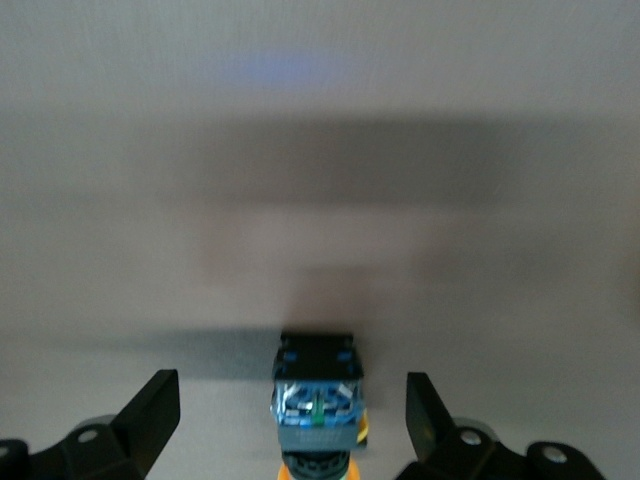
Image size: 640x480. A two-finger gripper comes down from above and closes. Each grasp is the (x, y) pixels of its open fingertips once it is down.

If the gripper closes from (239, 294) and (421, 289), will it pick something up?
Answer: No

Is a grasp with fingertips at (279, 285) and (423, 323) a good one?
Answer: No

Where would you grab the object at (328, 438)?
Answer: [[250, 380], [389, 382]]

